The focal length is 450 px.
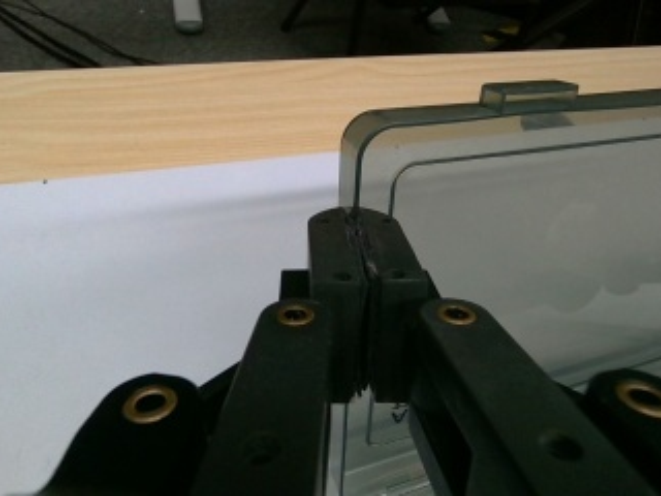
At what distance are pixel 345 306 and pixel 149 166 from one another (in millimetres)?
221

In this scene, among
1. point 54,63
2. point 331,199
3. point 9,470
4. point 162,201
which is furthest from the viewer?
point 54,63

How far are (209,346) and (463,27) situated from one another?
1510 millimetres

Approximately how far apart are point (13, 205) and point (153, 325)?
3.74 inches

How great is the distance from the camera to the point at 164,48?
1140 mm

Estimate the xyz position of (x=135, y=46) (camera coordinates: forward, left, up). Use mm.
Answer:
(1125, 498, 513)

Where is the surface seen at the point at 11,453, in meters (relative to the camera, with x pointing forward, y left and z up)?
(0.171, 0.125, -0.080)

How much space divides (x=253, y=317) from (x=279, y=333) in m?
0.150

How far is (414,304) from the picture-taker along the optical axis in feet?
0.273

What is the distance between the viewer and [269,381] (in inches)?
2.38

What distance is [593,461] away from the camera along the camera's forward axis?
4.8 centimetres

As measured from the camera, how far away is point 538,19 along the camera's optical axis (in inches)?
51.33

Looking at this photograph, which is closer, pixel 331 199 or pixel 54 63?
pixel 331 199

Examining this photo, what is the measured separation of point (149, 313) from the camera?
0.677 ft

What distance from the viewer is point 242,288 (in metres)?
0.221

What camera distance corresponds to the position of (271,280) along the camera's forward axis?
22.6cm

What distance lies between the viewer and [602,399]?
0.198 ft

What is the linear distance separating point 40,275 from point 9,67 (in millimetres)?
1113

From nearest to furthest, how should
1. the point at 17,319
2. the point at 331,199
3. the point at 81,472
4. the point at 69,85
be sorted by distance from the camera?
1. the point at 81,472
2. the point at 17,319
3. the point at 331,199
4. the point at 69,85

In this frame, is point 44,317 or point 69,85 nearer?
point 44,317

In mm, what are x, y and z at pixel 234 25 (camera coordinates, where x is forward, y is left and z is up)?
(1228, 266, 613)

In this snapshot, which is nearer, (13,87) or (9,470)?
(9,470)
